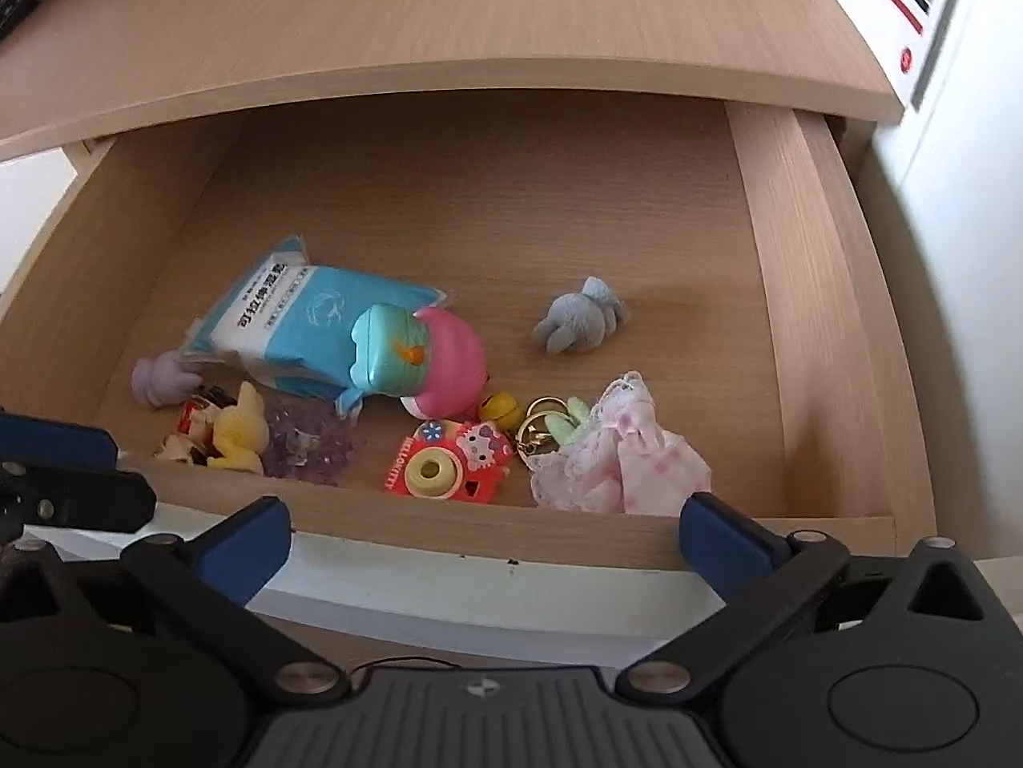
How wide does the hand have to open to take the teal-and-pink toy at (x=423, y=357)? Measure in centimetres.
~6.1 cm

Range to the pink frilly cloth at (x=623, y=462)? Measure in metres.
~0.198 m

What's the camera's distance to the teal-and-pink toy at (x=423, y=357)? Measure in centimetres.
~26.1 cm

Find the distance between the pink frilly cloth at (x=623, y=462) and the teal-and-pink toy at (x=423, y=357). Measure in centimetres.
~10.4 cm

